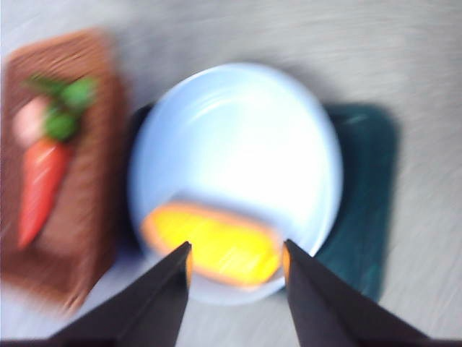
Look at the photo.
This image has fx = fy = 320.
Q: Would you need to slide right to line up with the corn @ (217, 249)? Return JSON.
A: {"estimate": false}
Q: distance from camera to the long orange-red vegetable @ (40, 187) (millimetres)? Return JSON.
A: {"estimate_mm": 378}
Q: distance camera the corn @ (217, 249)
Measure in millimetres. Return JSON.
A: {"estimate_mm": 250}
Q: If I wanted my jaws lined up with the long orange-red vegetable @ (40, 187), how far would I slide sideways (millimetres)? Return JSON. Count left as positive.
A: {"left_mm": 228}
